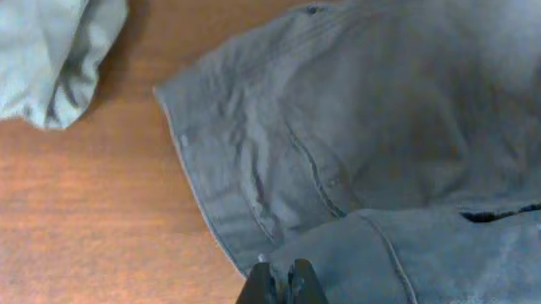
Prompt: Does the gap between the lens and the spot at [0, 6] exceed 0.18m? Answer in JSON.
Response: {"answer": true}

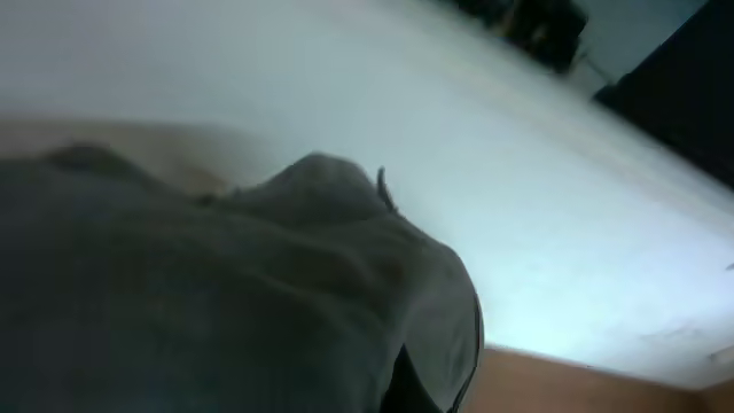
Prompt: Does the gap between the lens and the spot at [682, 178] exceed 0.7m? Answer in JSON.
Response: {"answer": false}

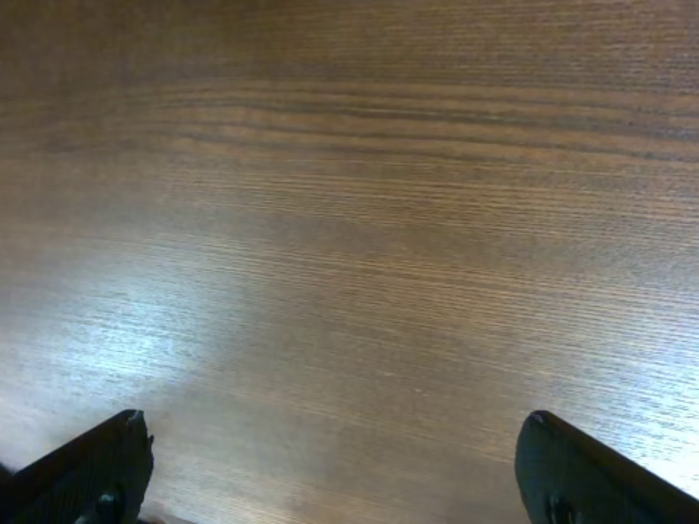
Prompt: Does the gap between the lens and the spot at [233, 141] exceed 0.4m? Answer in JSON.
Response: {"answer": false}

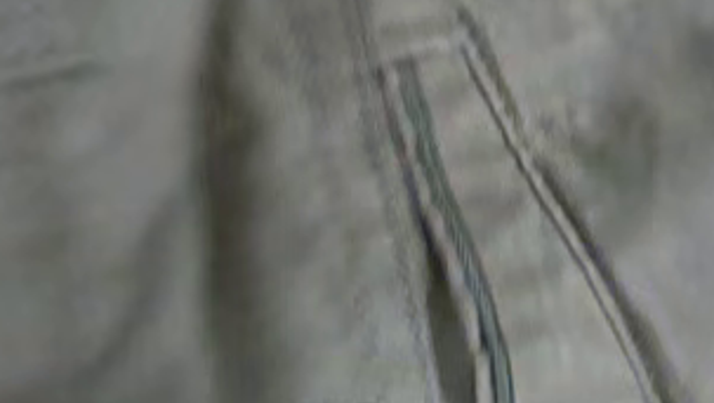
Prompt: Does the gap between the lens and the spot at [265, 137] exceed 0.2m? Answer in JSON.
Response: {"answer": false}

